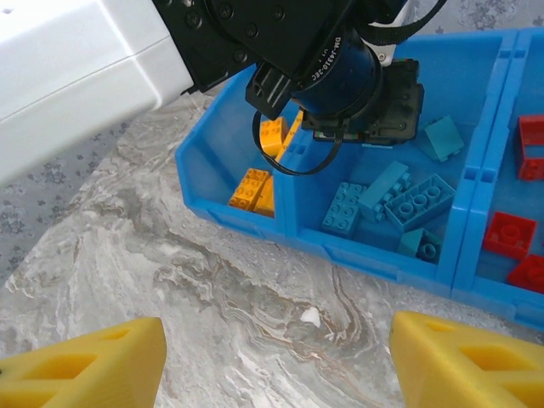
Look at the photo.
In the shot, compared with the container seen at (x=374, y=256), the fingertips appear lower.
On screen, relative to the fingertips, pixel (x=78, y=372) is lower.
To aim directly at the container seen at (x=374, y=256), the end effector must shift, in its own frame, down.
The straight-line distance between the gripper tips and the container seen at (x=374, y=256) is 214 millimetres.
